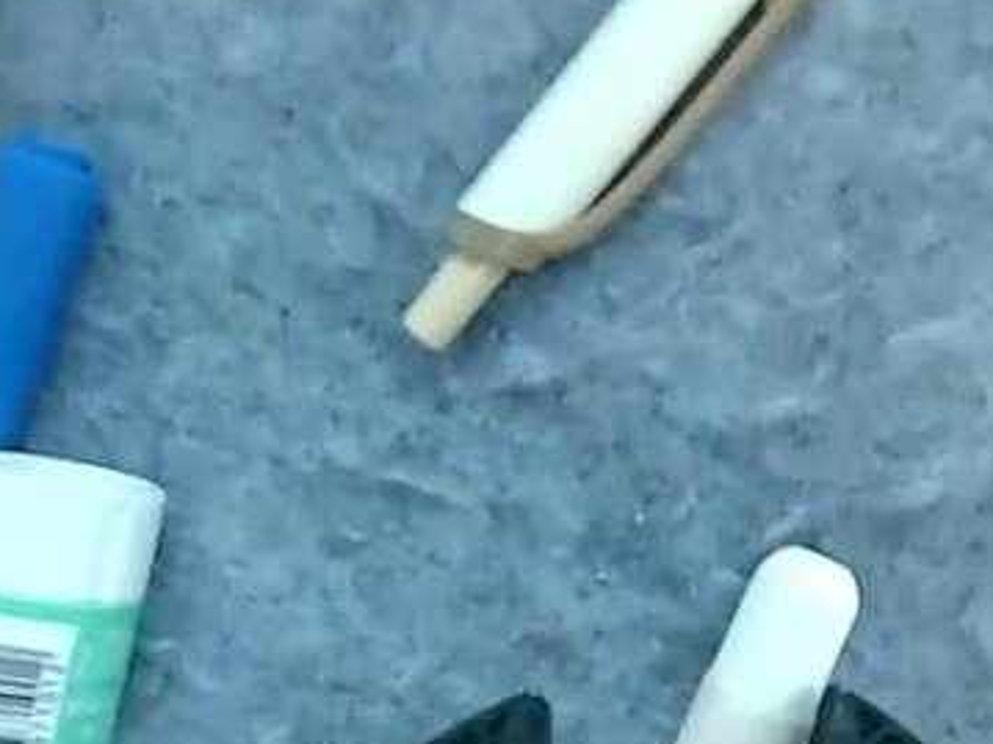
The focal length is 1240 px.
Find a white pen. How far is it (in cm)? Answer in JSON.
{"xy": [615, 123], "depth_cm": 12.7}
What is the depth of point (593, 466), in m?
0.14
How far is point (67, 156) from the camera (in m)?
0.14
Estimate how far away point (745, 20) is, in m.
0.13
